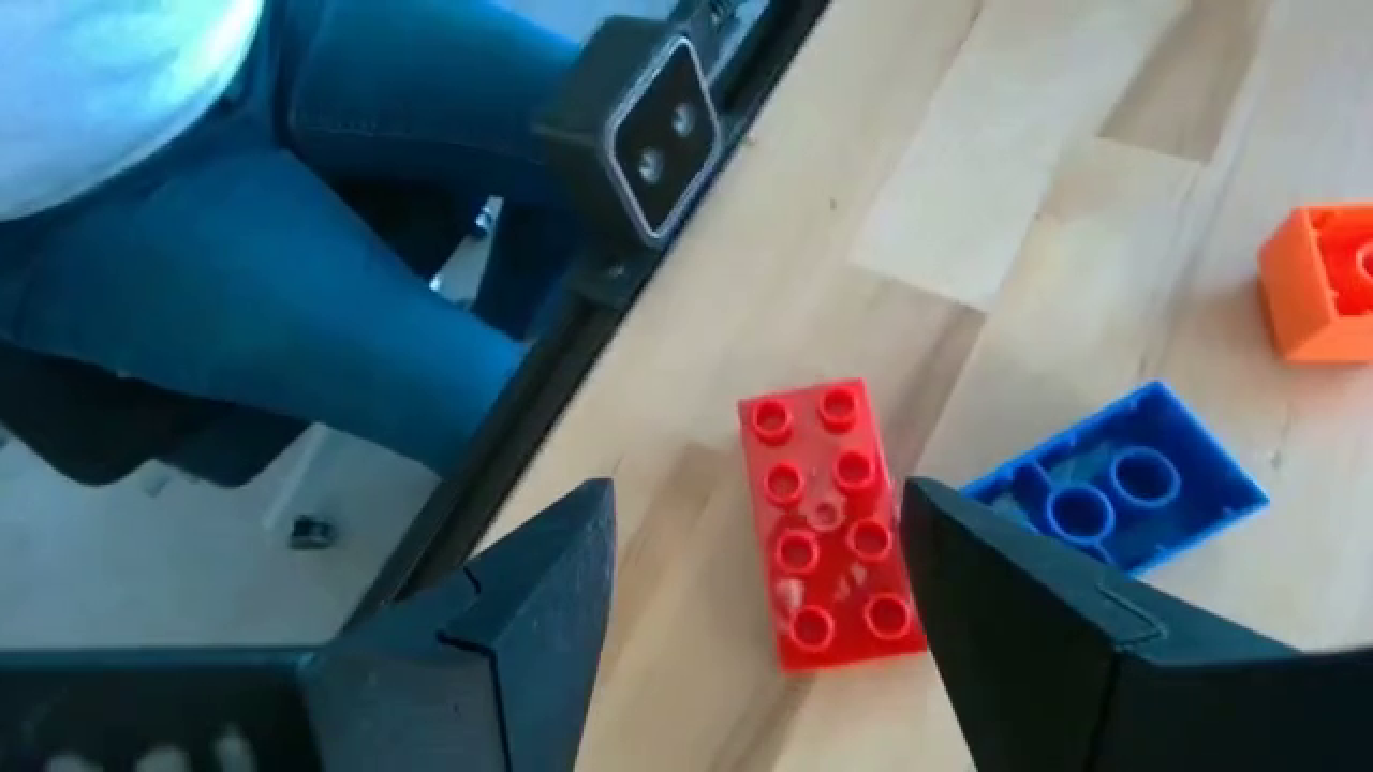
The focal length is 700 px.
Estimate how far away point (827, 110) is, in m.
0.229
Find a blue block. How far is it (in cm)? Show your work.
Location: (1116, 483)
Edge pixels: (1075, 426), (1153, 564)
Size in the image = √((1153 − 1075)² + (564 − 426)²) = 159 px
Real size ≈ 3.1 cm
Depth = focal length × real size ÷ size in the image = 700 × 3.1 ÷ 159 = 13.6 cm
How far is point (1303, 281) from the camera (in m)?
0.160
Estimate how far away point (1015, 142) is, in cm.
21.0
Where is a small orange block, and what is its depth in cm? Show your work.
Location: (1320, 279)
Edge pixels: (1316, 204), (1316, 363)
Size in the image = 363 − 204 = 159 px
Real size ≈ 3.7 cm
Depth = focal length × real size ÷ size in the image = 700 × 3.7 ÷ 159 = 16.3 cm
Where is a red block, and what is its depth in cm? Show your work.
Location: (827, 515)
Edge pixels: (806, 387), (854, 664)
Size in the image = √((854 − 806)² + (664 − 387)²) = 281 px
Real size ≈ 6.3 cm
Depth = focal length × real size ÷ size in the image = 700 × 6.3 ÷ 281 = 15.7 cm
